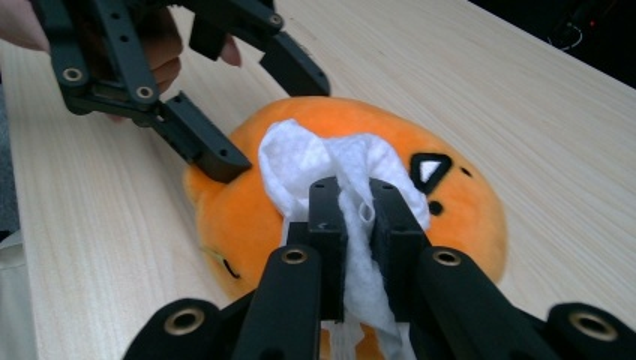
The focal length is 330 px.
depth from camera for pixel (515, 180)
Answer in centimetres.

26.3 cm

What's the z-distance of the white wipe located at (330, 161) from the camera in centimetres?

10.7 cm

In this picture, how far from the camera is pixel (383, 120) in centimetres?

13.7 cm

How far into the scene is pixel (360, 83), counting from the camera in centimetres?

32.7 cm

